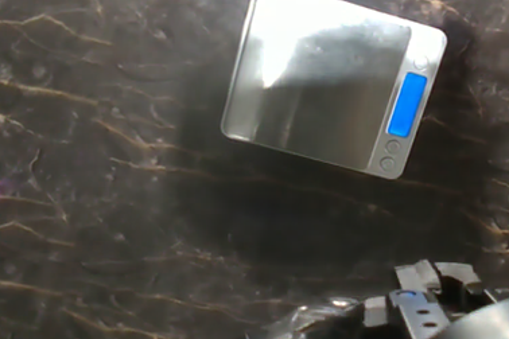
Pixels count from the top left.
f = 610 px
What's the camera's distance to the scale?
15.7 inches

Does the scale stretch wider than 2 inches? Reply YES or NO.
YES

